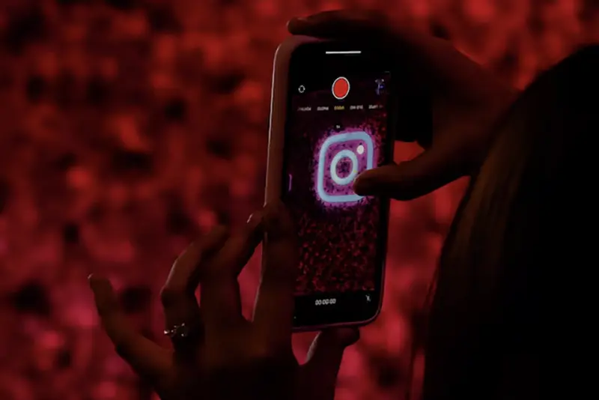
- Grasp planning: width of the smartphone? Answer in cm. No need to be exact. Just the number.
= 7
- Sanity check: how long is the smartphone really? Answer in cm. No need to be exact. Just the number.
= 15
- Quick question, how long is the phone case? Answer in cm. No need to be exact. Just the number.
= 14
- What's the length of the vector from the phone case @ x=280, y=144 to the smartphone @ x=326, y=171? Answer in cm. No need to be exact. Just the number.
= 3
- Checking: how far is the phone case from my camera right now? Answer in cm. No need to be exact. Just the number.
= 57
